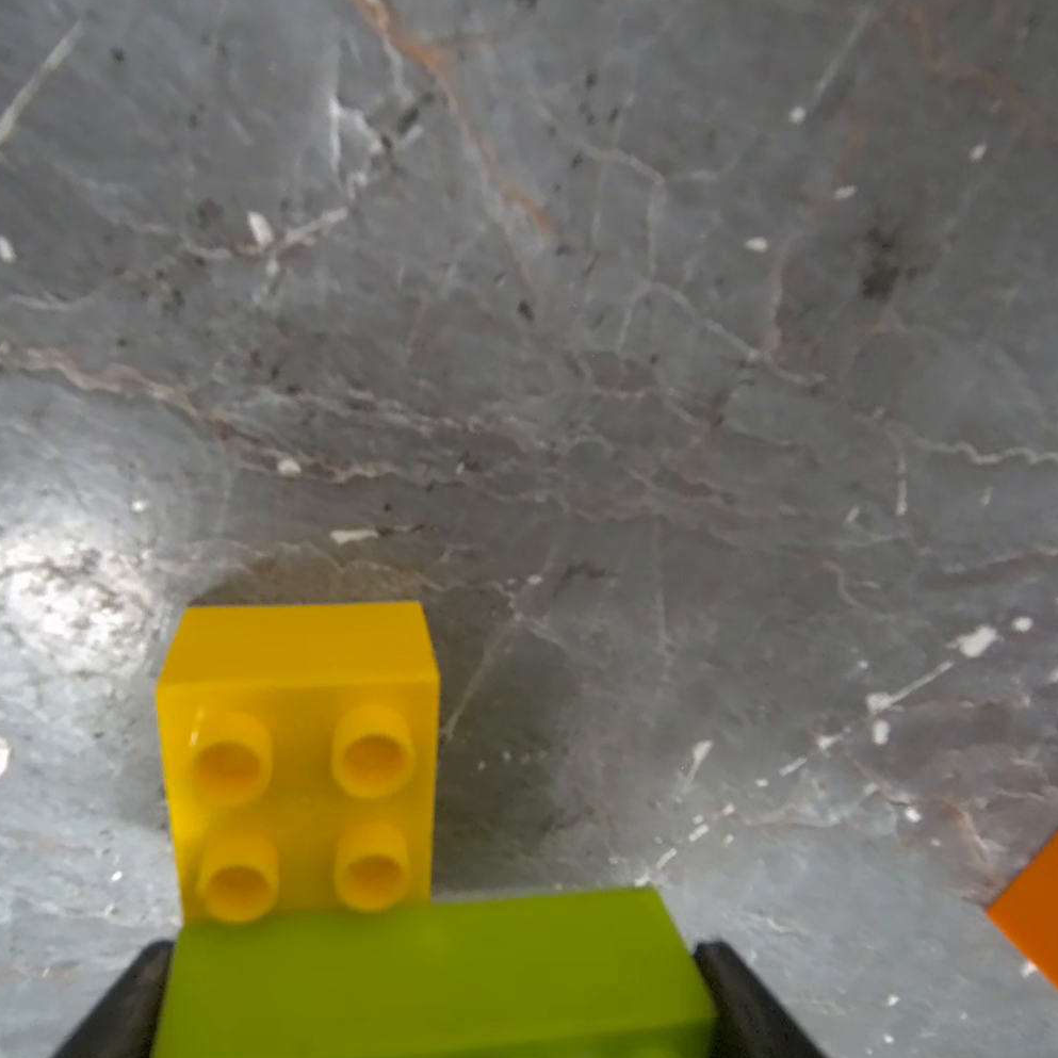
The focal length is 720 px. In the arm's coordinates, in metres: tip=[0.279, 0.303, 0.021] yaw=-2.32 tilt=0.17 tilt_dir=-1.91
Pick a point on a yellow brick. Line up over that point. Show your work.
Yellow brick: at (302, 769)
Spot straight below the gripper: (452, 976)
Offset right in the image: about -0.018 m
Offset up in the image: about 0.030 m
Image right, in the arm's axes = (cos(yaw), sin(yaw)) = (cos(-2.32), sin(-2.32)) = (-0.681, -0.732)
Image up, in the arm's axes = (-sin(yaw), cos(yaw)) = (0.732, -0.681)
Move = offset right * image right + offset up * image up = -0.018 * (-0.681, -0.732) + 0.030 * (0.732, -0.681) = (0.034, -0.007) m
Target = tip + move = (0.279, 0.303) + (0.034, -0.007) = (0.313, 0.296) m
Length of the move = sqrt(0.034^2 + (-0.007)^2) = 0.035 m
Lined up before the move (within 0.02 m)? 0.035 >= 0.02, so no
